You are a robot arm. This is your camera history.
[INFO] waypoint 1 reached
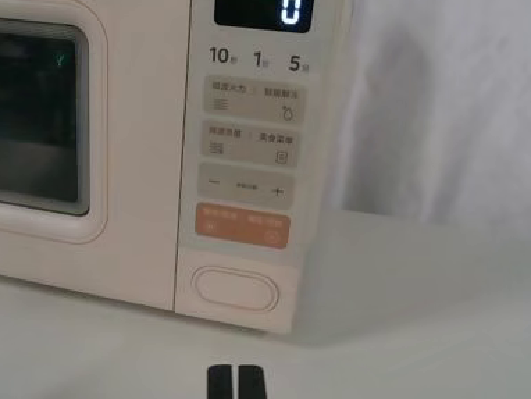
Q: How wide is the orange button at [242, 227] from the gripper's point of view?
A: 2.3 centimetres.
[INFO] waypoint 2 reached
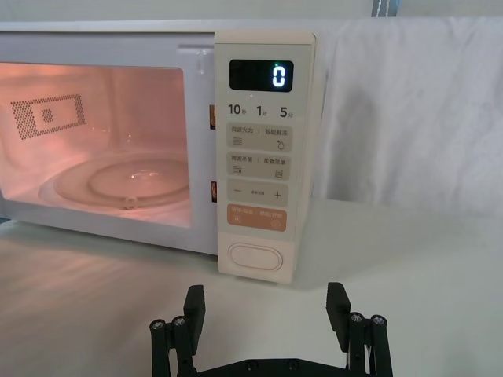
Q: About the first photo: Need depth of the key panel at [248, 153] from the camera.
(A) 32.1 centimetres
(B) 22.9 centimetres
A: A
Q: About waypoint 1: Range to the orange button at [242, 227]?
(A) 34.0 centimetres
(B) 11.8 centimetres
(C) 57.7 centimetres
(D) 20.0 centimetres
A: A
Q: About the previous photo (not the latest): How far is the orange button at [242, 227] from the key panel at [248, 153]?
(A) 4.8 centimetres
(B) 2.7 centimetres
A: A
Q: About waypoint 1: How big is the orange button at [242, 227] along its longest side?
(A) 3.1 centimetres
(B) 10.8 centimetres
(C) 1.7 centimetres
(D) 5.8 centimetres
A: D
